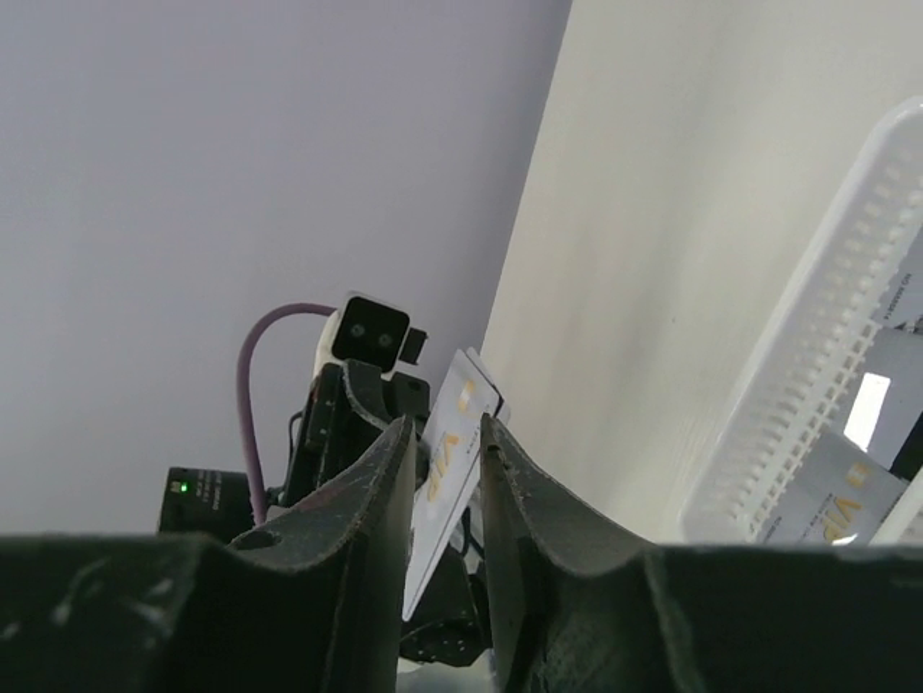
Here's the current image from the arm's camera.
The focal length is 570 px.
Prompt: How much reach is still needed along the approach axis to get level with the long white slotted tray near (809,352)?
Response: About 12.7 cm along the axis.

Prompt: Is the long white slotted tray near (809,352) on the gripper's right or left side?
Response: I'd say right.

